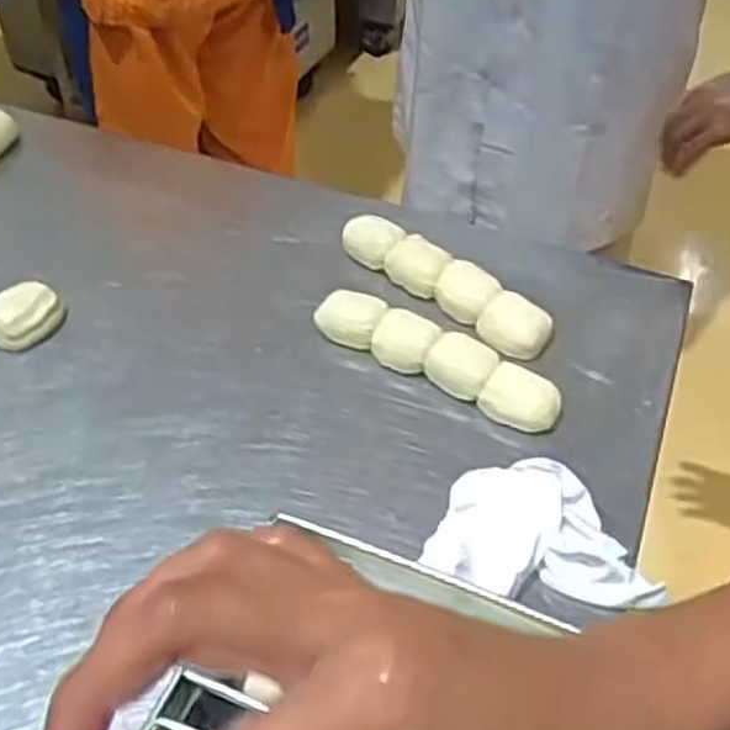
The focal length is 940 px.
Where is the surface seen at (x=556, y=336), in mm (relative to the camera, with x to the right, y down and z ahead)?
(148, -22, 722)

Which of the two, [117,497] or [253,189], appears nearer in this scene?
[117,497]

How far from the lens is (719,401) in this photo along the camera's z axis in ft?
7.036

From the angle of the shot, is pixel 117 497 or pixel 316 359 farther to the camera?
pixel 316 359

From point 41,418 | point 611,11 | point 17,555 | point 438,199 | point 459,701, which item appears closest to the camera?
point 459,701

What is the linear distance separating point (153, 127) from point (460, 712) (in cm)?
139.1

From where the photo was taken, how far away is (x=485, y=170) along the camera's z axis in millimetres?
1299

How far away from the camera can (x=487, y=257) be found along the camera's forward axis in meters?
0.791

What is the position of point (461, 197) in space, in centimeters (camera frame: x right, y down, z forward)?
(14.0, -24.2, 135.8)

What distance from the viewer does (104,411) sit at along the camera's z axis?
2.289ft

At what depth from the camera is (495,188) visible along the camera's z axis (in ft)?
4.305

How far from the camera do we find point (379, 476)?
65.3 cm

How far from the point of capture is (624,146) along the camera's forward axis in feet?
4.050

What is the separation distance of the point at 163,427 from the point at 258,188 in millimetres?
265

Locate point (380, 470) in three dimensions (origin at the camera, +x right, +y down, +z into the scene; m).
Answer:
(0.011, 0.073, 0.657)

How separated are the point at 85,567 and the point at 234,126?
117.9 centimetres

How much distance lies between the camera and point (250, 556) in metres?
0.258

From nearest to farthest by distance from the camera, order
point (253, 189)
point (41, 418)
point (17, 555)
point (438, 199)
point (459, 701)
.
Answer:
point (459, 701), point (17, 555), point (41, 418), point (253, 189), point (438, 199)

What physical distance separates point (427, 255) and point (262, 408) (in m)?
0.187

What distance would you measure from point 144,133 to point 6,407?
0.903 m

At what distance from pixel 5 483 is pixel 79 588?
103mm

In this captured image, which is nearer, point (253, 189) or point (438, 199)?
point (253, 189)

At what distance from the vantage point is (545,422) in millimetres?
666
